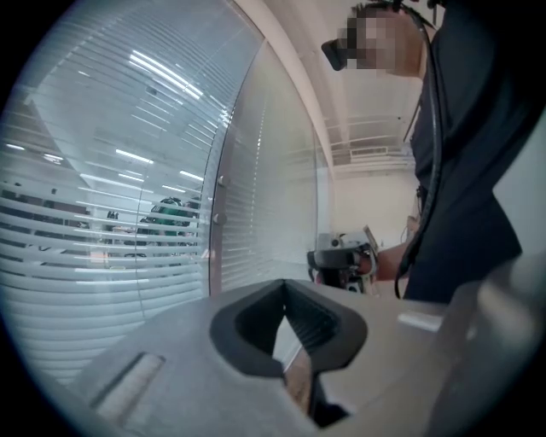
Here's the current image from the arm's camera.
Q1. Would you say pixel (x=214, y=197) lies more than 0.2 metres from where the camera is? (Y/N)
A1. Y.

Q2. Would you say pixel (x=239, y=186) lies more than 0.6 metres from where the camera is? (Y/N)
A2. N.

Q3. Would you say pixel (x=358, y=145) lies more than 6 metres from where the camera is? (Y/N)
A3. N.

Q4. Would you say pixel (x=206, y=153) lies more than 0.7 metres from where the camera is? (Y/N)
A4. N.

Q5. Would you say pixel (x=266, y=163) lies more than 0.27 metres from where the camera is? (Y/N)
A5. Y.

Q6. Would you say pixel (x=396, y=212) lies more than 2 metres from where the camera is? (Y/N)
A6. Y.

